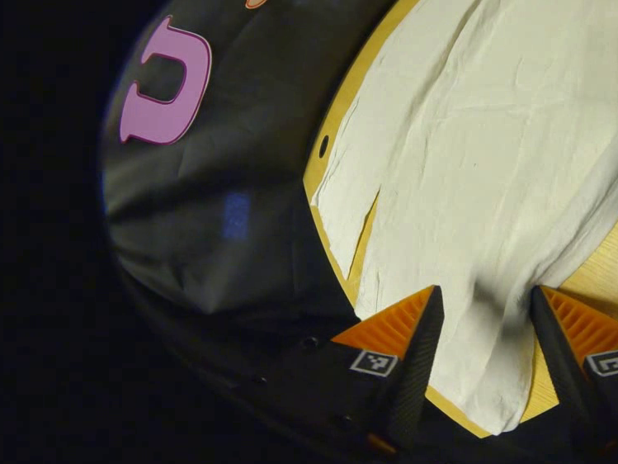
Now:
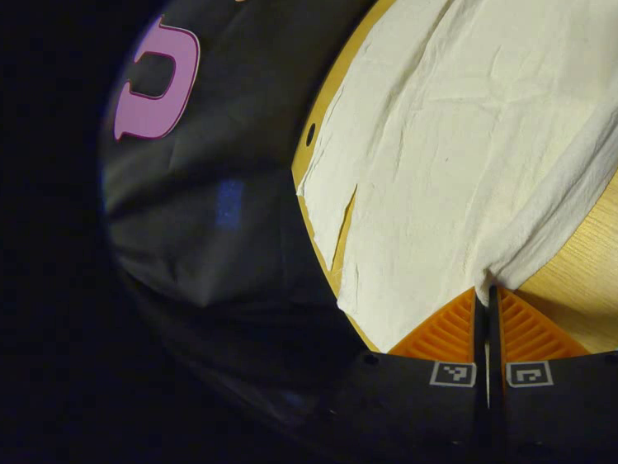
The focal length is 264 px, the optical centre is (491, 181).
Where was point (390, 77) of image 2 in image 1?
[410, 87]
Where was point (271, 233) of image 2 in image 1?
[282, 243]
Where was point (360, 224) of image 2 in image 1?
[383, 231]
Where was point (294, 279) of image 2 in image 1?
[305, 290]
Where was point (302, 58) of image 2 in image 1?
[314, 69]
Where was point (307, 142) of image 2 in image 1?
[320, 154]
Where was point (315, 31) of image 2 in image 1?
[327, 43]
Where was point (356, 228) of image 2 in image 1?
[378, 235]
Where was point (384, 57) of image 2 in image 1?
[401, 68]
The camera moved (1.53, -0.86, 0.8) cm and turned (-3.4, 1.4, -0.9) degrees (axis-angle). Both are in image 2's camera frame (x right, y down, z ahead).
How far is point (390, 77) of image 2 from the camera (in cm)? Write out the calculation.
Match in image 1: (410, 87)
Lens distortion: too large to triangulate
Estimated depth: about 25.9 cm
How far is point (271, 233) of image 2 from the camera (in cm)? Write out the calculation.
Match in image 1: (282, 243)
Lens distortion: too large to triangulate
Estimated depth: about 47.8 cm
